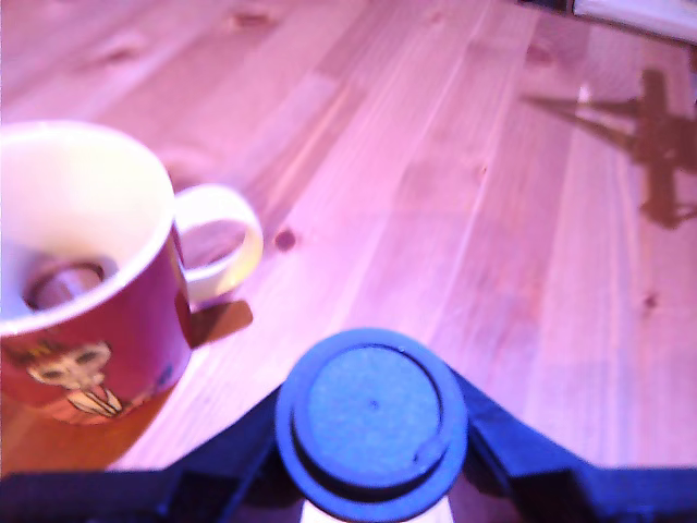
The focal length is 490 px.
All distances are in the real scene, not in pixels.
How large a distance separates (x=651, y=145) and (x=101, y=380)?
0.355 meters

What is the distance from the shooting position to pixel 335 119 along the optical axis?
322 mm

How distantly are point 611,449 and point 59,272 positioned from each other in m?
0.236

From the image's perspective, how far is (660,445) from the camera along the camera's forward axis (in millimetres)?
206

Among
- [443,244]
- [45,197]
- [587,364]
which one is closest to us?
[45,197]

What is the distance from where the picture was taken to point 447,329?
9.08 inches

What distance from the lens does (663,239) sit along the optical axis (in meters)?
0.281

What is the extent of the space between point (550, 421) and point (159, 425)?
159mm

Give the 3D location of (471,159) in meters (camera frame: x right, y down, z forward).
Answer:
(0.075, -0.067, 0.309)

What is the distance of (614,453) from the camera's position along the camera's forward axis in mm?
202

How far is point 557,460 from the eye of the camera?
7.7 centimetres

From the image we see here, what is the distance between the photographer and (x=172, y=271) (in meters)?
0.161

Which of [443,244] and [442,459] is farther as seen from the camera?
[443,244]

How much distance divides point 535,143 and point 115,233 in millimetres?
259

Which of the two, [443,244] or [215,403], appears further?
[443,244]

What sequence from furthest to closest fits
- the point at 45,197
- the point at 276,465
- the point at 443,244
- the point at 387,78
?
the point at 387,78 → the point at 443,244 → the point at 45,197 → the point at 276,465

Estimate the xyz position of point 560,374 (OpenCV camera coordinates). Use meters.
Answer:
(0.094, 0.049, 0.222)

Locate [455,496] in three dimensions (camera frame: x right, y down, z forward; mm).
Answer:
(21, 47, 101)

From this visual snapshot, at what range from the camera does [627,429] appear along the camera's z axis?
0.209 meters

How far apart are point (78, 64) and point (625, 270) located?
362 millimetres

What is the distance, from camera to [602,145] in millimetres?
330

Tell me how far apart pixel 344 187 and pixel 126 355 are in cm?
16.0

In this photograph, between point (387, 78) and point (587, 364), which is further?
point (387, 78)
